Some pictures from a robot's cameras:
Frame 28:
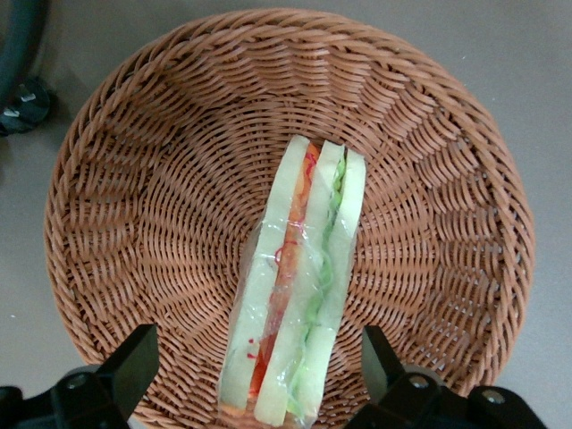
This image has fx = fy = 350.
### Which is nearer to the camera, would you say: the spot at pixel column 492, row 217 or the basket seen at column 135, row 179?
the spot at pixel column 492, row 217

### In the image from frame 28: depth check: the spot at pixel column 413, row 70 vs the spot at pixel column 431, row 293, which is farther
the spot at pixel column 431, row 293

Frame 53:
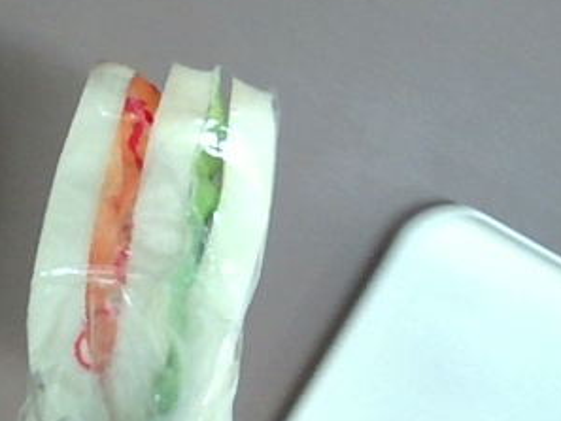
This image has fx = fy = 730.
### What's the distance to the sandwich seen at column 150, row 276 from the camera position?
140 millimetres

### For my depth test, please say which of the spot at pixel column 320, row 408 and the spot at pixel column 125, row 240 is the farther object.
the spot at pixel column 320, row 408

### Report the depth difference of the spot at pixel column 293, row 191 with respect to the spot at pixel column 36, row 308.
268 millimetres

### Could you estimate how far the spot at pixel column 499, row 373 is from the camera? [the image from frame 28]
200 millimetres

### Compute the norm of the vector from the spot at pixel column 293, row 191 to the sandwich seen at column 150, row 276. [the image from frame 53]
265 millimetres

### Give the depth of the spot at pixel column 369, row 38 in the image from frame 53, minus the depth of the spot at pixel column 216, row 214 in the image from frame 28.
148 millimetres

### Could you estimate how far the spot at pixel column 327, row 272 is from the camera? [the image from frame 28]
169 millimetres

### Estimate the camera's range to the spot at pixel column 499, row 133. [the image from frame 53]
416 millimetres

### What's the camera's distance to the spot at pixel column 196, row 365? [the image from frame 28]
267 millimetres

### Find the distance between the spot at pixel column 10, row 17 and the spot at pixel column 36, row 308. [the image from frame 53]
271 millimetres

